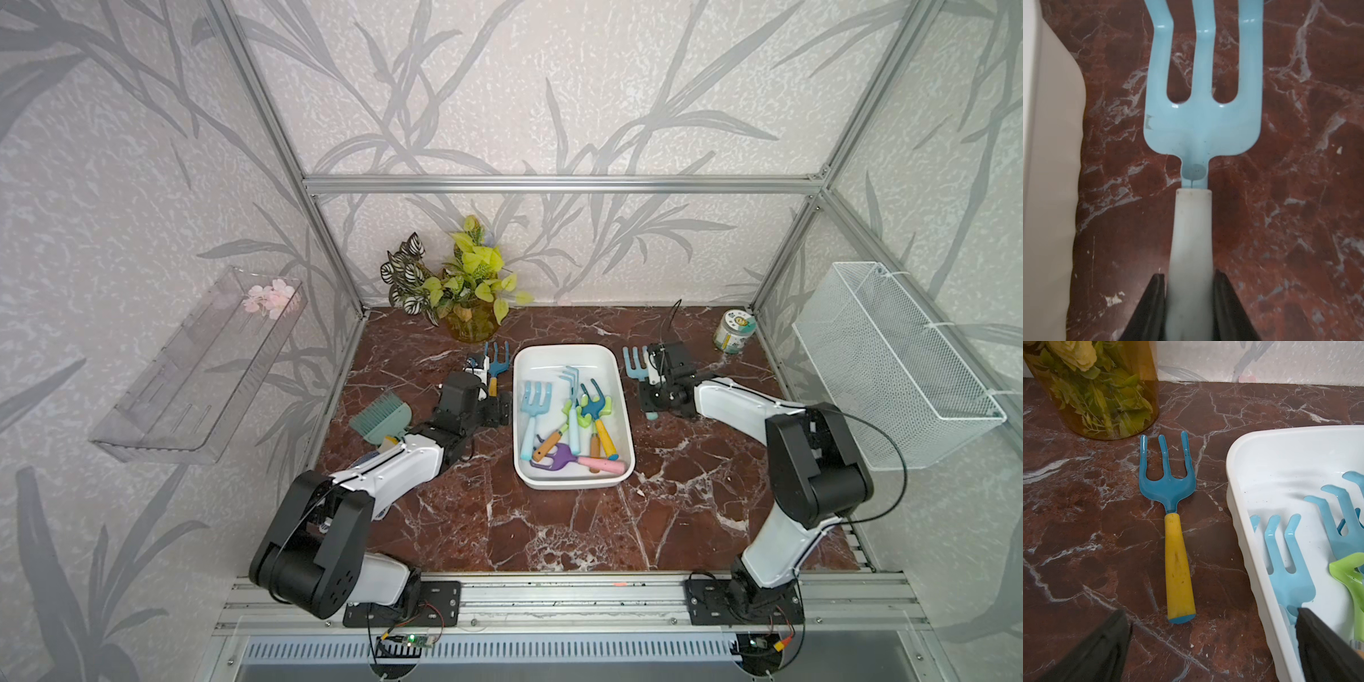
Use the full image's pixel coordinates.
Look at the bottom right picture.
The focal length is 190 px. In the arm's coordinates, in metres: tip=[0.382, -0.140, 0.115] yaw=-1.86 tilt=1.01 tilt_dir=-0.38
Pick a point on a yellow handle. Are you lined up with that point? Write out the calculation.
Yellow handle: at (1179, 568)
Going straight down, the gripper lands at: (1196, 625)
Offset right in the picture ≈ -0.020 m
Offset up in the picture ≈ 0.043 m
Picture right, in the arm's axes = (cos(yaw), sin(yaw)) = (cos(-1.86), sin(-1.86)) = (-0.285, -0.958)
Picture up, in the arm's axes = (-sin(yaw), cos(yaw)) = (0.958, -0.285)
Move = offset right × picture right + offset up × picture up = -0.020 × (-0.285, -0.958) + 0.043 × (0.958, -0.285) = (0.047, 0.007) m
Target = tip + move = (0.382, -0.140) + (0.047, 0.007) = (0.429, -0.133) m
Distance to move = √(0.047² + 0.007²) = 0.048 m
Lined up (within 0.02 m)? 0.048 ≥ 0.02, so no
